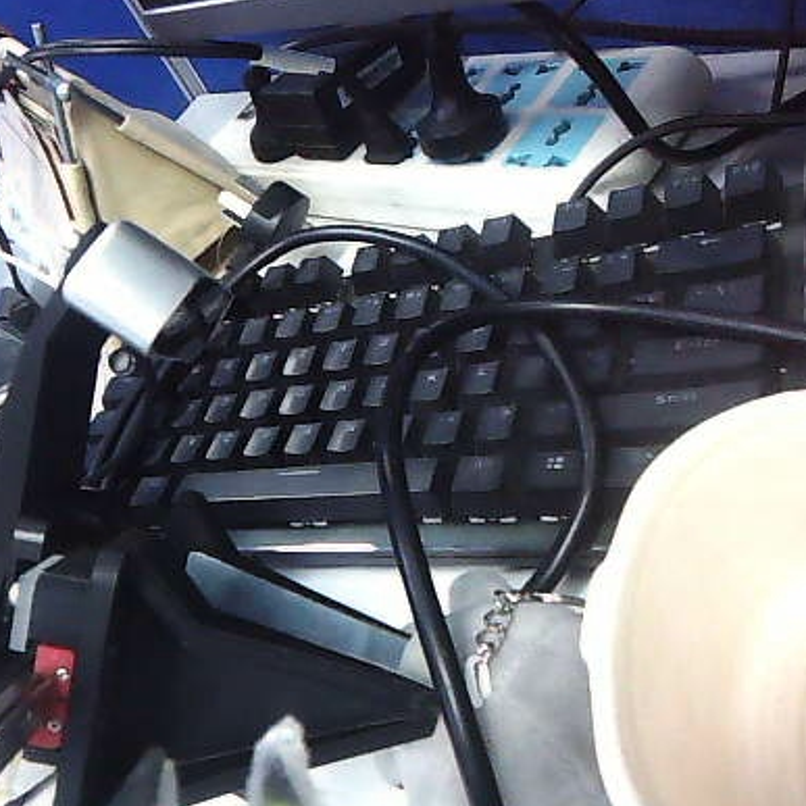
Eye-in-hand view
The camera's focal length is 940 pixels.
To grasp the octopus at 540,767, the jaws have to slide right.
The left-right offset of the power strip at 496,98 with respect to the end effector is 8.9 centimeters to the right.
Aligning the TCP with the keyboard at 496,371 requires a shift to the right.
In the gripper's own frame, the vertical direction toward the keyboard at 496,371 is down.
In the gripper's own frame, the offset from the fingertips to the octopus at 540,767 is 6.3 centimeters to the right, 10.6 centimeters down and 8.0 centimeters forward.
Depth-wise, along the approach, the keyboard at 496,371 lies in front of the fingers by 21.3 centimeters.
